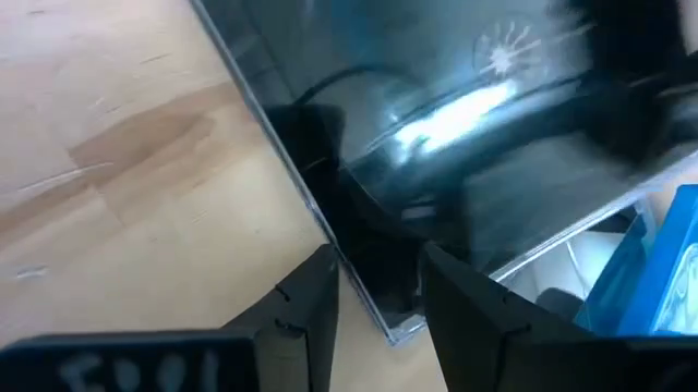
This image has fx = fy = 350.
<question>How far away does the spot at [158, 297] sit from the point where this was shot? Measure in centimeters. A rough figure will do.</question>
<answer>9 cm.</answer>
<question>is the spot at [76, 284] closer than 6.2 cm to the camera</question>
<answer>No.</answer>
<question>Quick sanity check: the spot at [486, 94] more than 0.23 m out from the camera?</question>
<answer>No.</answer>
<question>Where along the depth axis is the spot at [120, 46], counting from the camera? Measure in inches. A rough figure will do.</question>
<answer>4 in.</answer>
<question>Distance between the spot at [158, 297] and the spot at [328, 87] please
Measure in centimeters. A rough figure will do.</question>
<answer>8 cm.</answer>
